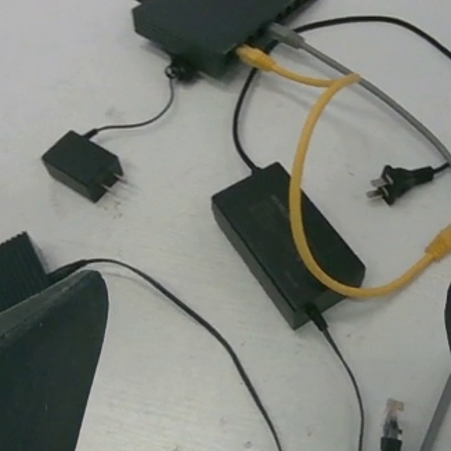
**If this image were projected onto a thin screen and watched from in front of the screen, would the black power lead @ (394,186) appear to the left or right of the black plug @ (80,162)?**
right

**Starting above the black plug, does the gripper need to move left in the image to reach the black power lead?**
no

